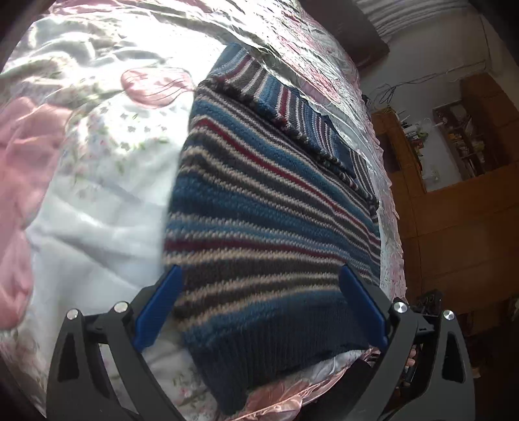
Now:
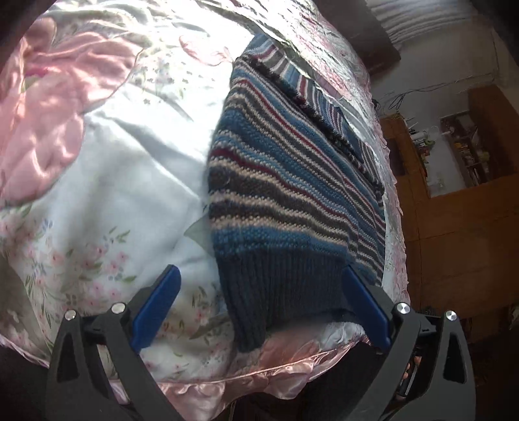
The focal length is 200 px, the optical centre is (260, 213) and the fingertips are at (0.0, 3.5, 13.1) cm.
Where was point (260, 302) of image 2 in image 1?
[237, 375]
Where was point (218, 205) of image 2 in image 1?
[178, 309]
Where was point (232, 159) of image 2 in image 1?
[188, 250]
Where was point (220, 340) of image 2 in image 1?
[205, 403]
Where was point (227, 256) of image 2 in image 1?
[197, 352]
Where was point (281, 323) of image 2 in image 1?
[263, 382]
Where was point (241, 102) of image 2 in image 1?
[197, 160]
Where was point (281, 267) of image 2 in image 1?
[259, 336]
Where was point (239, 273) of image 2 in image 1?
[212, 361]
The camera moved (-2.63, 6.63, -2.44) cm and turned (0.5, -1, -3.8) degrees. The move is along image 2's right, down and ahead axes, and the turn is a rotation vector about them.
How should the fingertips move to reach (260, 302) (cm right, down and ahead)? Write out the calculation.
Same point in image 1: (237, 375)
Lens distortion: too large to triangulate
Depth ≈ 15.4 cm
Right of the camera ≈ -0.1 cm
Down from the camera ≈ 7.4 cm
Offset = (right, down, depth) − fingertips = (-0.1, 7.4, 15.4) − (0.0, 3.5, 13.1) = (-0.1, 3.9, 2.3) cm
Between the fingers? no
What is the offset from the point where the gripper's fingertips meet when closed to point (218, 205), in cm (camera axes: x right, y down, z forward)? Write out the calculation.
Same point in image 1: (178, 309)
Lens distortion: too large to triangulate
Depth ≈ 13.9 cm
Right of the camera = (x − centre x) × depth ÷ focal length = (218 − 260) × 13.9 ÷ 200 = -2.9 cm
Down from the camera = (y − centre y) × depth ÷ focal length = (205 − 213) × 13.9 ÷ 200 = -0.6 cm
Offset = (right, down, depth) − fingertips = (-2.9, -0.6, 13.9) − (0.0, 3.5, 13.1) = (-2.9, -4.1, 0.8) cm
Between the fingers? no
